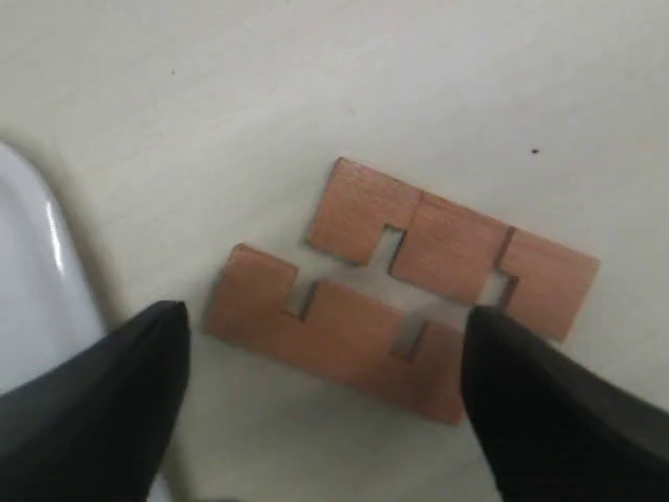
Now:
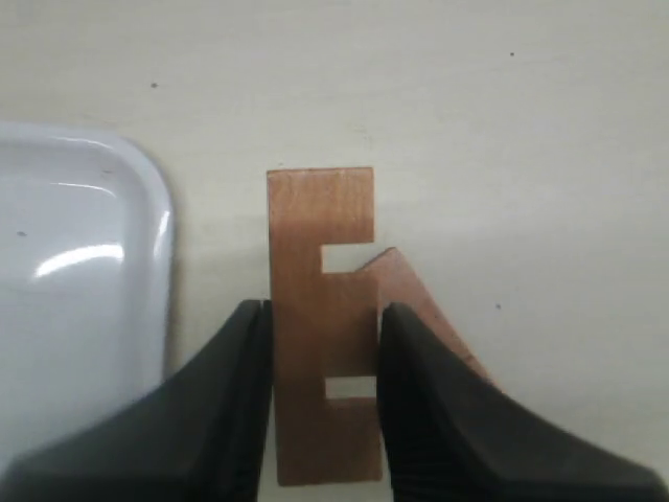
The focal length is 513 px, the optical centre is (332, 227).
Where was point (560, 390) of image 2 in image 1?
[649, 225]
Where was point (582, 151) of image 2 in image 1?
out of view
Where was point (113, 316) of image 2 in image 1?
[42, 351]
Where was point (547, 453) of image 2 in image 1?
on the gripper
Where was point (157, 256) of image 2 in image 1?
[52, 260]
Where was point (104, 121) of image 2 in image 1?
out of view
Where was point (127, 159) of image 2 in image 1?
out of view
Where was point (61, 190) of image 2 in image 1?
out of view
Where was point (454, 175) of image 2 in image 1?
out of view
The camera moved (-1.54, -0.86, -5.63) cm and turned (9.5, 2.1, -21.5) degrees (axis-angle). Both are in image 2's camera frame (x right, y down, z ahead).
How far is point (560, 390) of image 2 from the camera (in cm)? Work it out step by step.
In image 1: (649, 225)
Lens distortion: small
Corrected for the turn = (649, 225) rotated by (-9.5, -2.1, 21.5) degrees = (596, 423)
Shift in x = 596 - 560 = 36 px
Pixels from centre = 596 - 332 = 264 px
Depth = (focal length * move right - pixels from centre * move ahead) / shift = (513 * (-1.54) - 264 * (-5.63)) / 36 = (-790.02 - (-1486.32)) / 36 = 696.3 / 36 = 19.3 cm
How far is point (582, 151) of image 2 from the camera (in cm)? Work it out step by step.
In image 1: out of view, so can't triangulate
Estimated depth ≈ 20.1 cm
